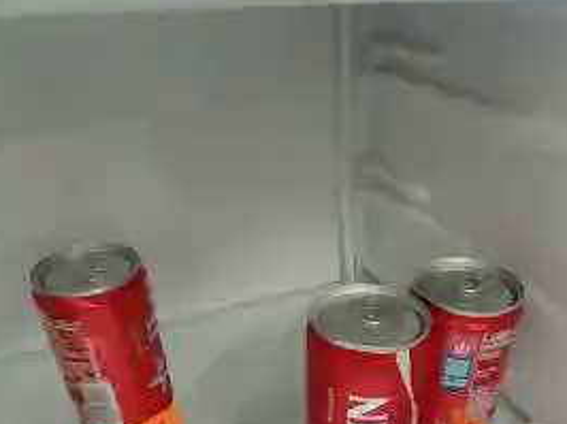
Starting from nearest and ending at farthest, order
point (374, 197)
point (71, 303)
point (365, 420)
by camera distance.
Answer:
point (365, 420), point (71, 303), point (374, 197)

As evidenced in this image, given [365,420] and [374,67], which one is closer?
[365,420]

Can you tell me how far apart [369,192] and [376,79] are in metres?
0.082

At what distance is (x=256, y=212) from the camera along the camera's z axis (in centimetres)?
43.0

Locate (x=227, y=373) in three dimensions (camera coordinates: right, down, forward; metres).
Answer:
(-0.051, 0.142, 0.433)

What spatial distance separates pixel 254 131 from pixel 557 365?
26.9 cm

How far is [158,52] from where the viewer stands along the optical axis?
0.377 meters

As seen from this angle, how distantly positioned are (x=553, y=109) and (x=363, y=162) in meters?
0.185

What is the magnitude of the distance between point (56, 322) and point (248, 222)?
7.81 inches

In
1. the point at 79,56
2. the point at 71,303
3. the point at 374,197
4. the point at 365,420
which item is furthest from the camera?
the point at 374,197

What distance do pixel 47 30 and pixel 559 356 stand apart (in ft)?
1.169

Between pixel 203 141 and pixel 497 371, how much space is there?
26.5 centimetres

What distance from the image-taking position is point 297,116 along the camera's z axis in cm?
42.2

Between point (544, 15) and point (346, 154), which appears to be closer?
point (544, 15)

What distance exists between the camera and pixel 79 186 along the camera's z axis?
1.247ft

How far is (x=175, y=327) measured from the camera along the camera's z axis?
16.70 inches

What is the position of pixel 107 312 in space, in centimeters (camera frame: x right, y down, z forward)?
(-8.9, 5.1, 25.8)

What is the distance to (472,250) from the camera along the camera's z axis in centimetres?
31.6

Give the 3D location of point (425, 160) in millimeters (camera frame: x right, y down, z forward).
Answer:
(94, -32, 349)

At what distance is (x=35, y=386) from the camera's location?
0.396 meters

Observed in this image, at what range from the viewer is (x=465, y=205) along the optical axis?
0.317m

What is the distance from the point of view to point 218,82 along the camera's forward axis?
15.57 inches

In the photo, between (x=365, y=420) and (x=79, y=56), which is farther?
(x=79, y=56)
